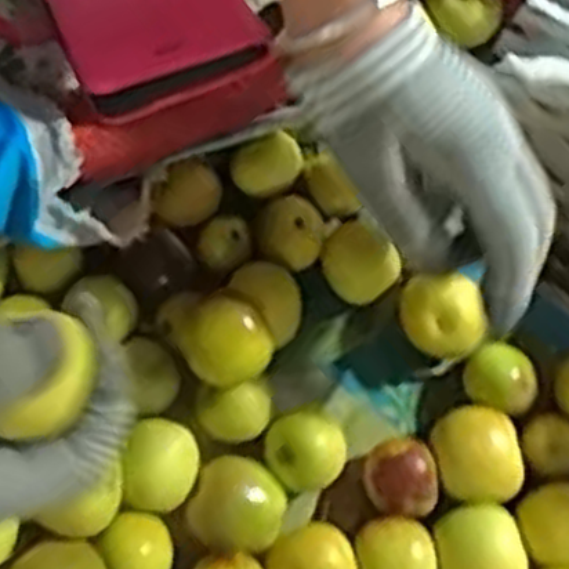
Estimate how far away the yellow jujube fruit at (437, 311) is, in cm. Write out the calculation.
Endpoints: (448, 274), (448, 362)
Real size ≈ 4.0 cm
Size in the image = 362 - 274 = 88 px
Focal length ≈ 1050 px
Depth = focal length × real size / size in the image = 1050 × 4.0 / 88 = 47.7 cm
